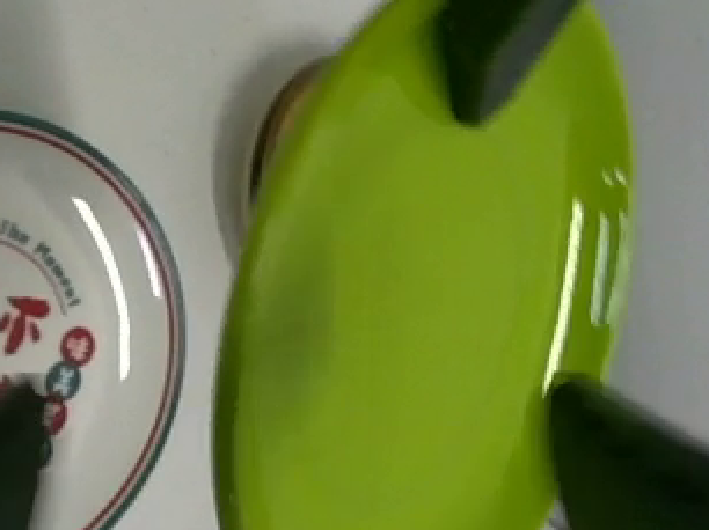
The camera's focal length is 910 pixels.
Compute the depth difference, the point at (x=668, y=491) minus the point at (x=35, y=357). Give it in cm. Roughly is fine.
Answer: -24 centimeters.
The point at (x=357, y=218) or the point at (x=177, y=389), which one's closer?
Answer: The point at (x=357, y=218).
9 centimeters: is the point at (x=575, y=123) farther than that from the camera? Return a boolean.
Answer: True
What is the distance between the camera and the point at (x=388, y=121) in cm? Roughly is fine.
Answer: 17 centimeters.
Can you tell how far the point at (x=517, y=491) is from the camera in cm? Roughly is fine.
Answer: 23 centimeters.
